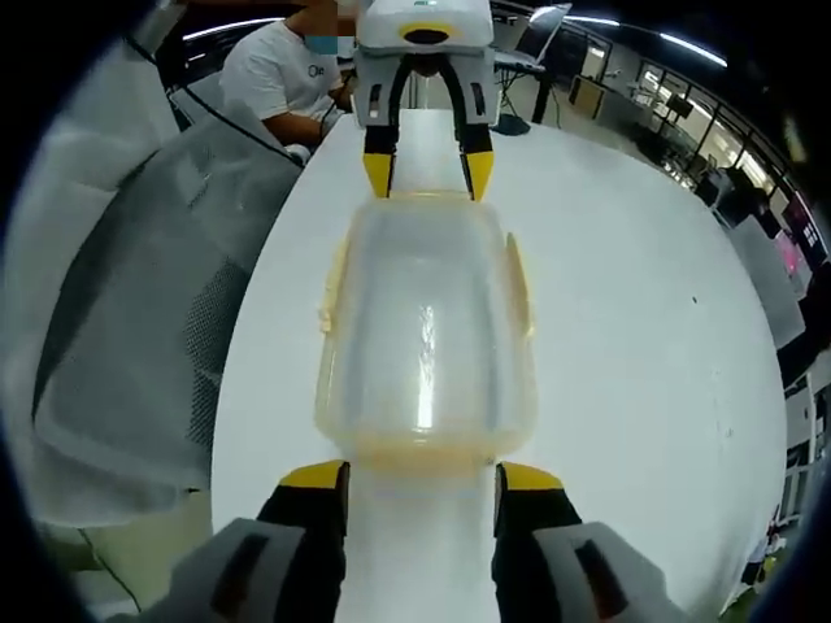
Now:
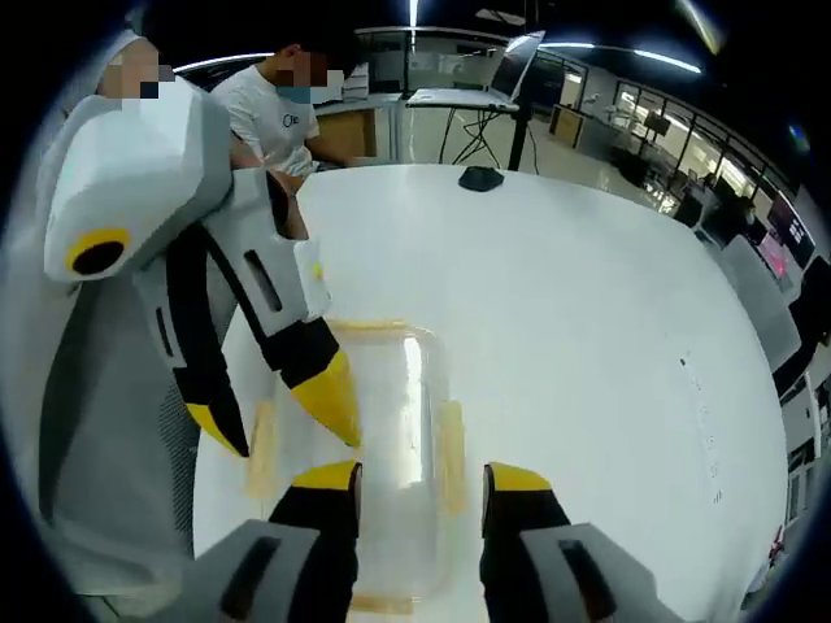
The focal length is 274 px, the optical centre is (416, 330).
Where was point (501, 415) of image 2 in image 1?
[542, 311]
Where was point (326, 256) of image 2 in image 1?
hidden
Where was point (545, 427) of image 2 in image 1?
[581, 327]
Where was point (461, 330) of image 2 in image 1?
[501, 238]
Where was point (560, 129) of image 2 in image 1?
[580, 99]
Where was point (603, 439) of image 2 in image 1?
[630, 349]
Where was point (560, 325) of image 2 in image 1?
[587, 247]
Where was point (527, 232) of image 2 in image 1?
[554, 173]
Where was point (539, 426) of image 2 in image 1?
[575, 325]
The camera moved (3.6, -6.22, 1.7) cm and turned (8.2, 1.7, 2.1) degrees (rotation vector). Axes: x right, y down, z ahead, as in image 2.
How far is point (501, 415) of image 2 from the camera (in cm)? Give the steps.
Same point in image 1: (542, 311)
Lens distortion: too large to triangulate
Depth by eye: about 22.1 cm
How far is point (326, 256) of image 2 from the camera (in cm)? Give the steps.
Same point in image 1: hidden, so can't triangulate
Depth by eye: about 33.3 cm
